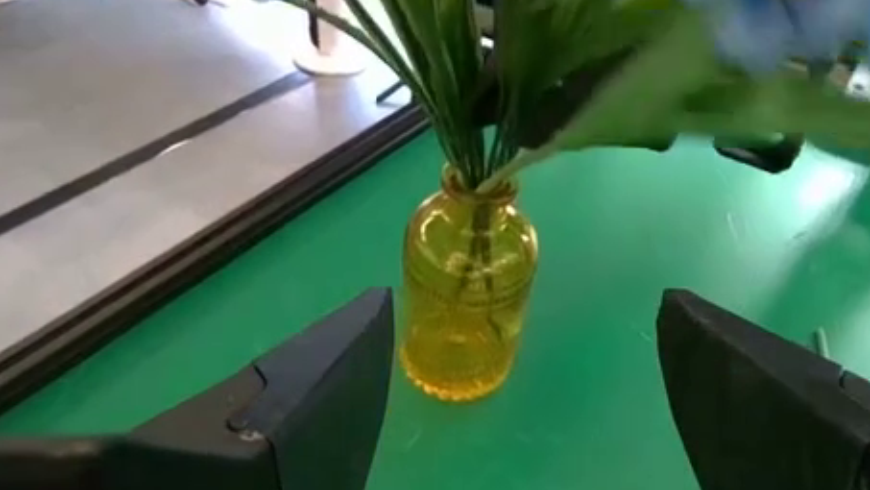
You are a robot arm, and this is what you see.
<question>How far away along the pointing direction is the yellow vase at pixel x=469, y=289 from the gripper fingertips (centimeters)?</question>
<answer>~15.2 cm</answer>
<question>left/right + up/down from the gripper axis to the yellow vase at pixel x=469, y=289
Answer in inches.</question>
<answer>0.5 in left, then 2.8 in down</answer>
